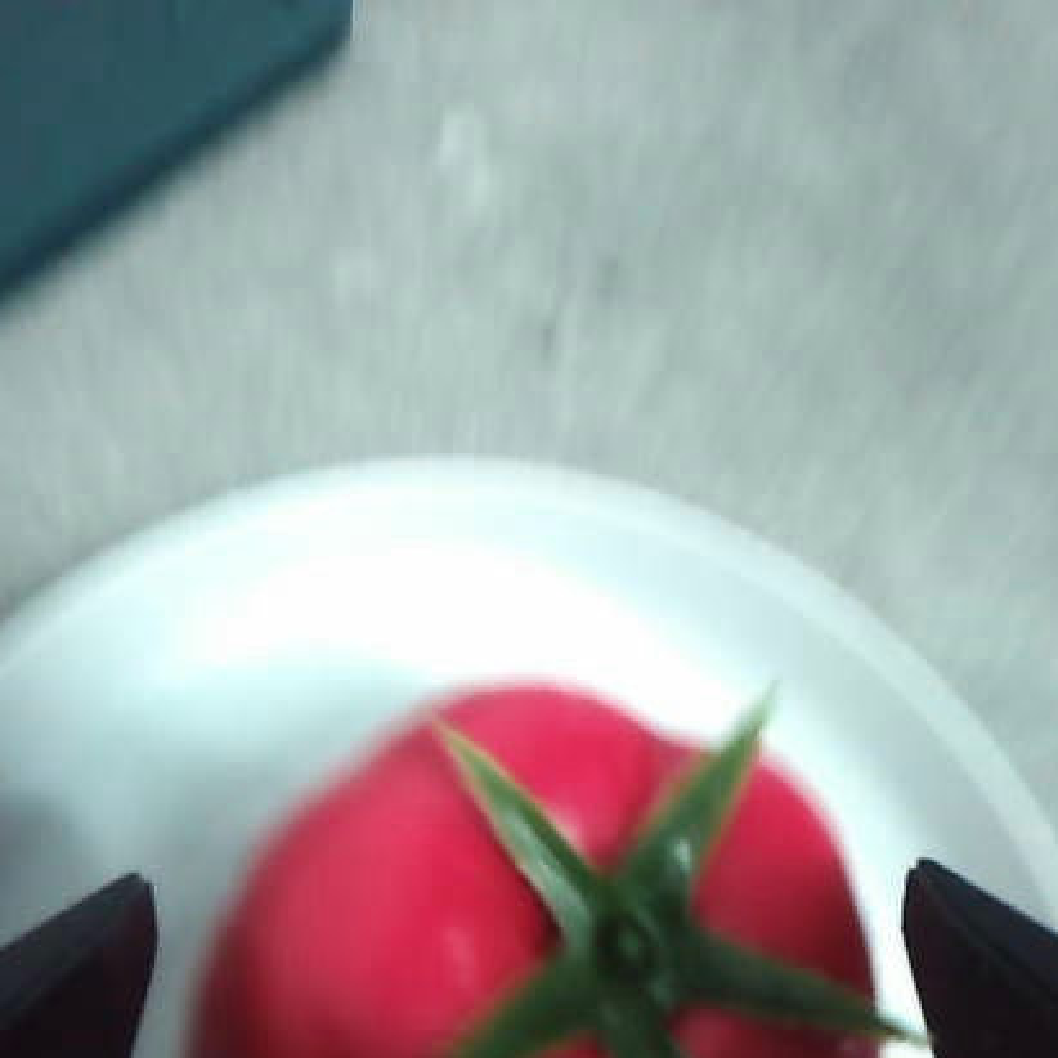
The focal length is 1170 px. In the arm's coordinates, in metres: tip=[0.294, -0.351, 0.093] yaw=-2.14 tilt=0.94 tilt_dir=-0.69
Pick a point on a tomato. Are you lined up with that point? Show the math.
Tomato: pixel (541, 1007)
Going straight down, the gripper lands at: (543, 900)
Gap right in the image ≈ -0.001 m
Gap up in the image ≈ -0.012 m
Image right, in the arm's axes = (cos(yaw), sin(yaw)) = (cos(-2.14), sin(-2.14)) = (-0.539, -0.842)
Image up, in the arm's axes = (-sin(yaw), cos(yaw)) = (0.842, -0.539)
Move = gap right × image right + gap up × image up = -0.001 × (-0.539, -0.842) + (-0.012) × (0.842, -0.539) = (-0.010, 0.007) m
Goal = tip + move = (0.294, -0.351) + (-0.010, 0.007) = (0.284, -0.344) m
Length of the move = √((-0.010)² + 0.007²) = 0.012 m
Lined up (within 0.02 m)? 0.012 < 0.02, so yes
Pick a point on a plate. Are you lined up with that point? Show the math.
Plate: pixel (338, 593)
Going straight down, the gripper lands at: (543, 900)
Gap right in the image ≈ -0.026 m
Gap up in the image ≈ 0.069 m
Image right, in the arm's axes = (cos(yaw), sin(yaw)) = (cos(-2.14), sin(-2.14)) = (-0.539, -0.842)
Image up, in the arm's axes = (-sin(yaw), cos(yaw)) = (0.842, -0.539)
Move = gap right × image right + gap up × image up = -0.026 × (-0.539, -0.842) + 0.069 × (0.842, -0.539) = (0.072, -0.015) m
Goal = tip + move = (0.294, -0.351) + (0.072, -0.015) = (0.366, -0.366) m
Length of the move = √(0.072² + (-0.015)²) = 0.074 m
Lined up (within 0.02 m)? 0.074 ≥ 0.02, so no
